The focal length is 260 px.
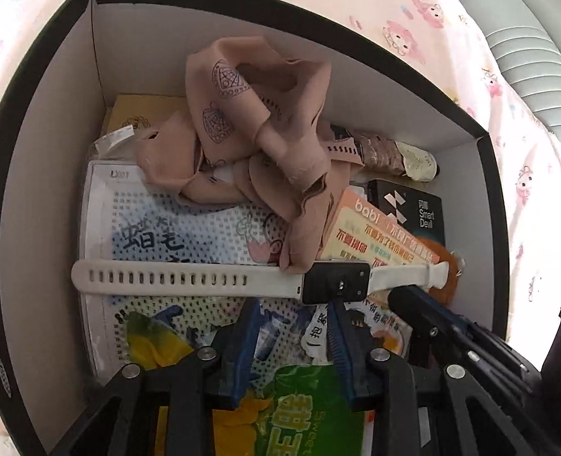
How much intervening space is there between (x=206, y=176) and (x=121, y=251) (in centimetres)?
5.4

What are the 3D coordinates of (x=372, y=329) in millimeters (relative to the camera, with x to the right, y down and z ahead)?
(60, 66, 151)

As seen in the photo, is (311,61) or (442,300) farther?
(442,300)

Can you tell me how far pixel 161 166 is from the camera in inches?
3.68

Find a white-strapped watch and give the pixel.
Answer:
(176, 279)

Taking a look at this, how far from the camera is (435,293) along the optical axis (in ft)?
0.60

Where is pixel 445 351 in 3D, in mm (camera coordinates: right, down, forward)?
(85, 63, 100)

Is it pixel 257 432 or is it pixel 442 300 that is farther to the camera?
pixel 442 300

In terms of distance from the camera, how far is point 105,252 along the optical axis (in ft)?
0.33

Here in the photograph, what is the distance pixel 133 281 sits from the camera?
0.10m

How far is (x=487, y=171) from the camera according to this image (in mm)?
171

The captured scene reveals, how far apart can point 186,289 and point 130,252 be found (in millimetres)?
32

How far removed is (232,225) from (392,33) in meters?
0.36

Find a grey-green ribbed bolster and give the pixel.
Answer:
(544, 72)

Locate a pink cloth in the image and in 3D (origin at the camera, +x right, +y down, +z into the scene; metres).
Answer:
(260,134), at (-0.008, -0.037, 0.097)

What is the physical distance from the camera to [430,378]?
62 mm

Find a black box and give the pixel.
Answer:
(250, 1)

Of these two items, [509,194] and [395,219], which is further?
[509,194]

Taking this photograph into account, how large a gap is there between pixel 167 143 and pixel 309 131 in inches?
2.31

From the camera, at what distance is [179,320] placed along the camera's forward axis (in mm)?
111

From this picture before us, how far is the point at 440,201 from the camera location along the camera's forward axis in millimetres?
217
